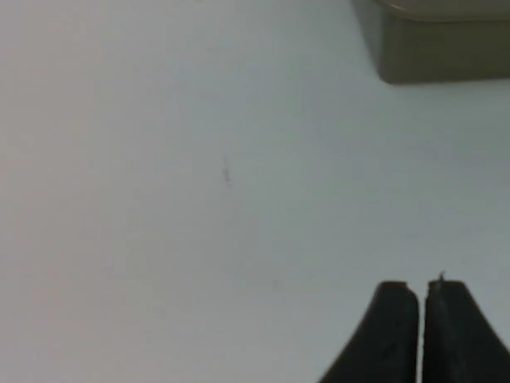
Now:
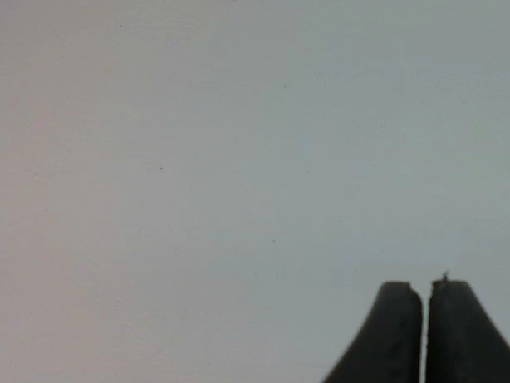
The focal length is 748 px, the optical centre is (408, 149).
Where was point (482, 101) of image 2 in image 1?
[99, 148]
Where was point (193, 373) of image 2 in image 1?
out of view
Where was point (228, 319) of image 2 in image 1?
out of view
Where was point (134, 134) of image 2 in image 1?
out of view
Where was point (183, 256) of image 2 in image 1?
out of view
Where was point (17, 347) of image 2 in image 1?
out of view
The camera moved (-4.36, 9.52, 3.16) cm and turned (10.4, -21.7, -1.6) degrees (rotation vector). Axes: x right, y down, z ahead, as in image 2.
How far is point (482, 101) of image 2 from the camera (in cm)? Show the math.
Match in image 1: (99, 148)
Lens distortion: small
With the camera's turn undone = (99, 148) rotated by (-10.4, 21.7, 1.6) degrees = (395, 277)
Disparity in y = 277 - 101 = 176 px
Pixels from centre = 277 - 149 = 128 px
Depth = (focal length × move down - pixels from centre × move ahead) / disparity = (748 × 9.52 - 128 × 3.16) / 176 = (7120.96 - 404.48) / 176 = 6716.48 / 176 = 38.2 cm
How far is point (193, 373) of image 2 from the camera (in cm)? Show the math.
Match in image 1: out of view, so can't triangulate
Estimated depth ≈ 25.9 cm
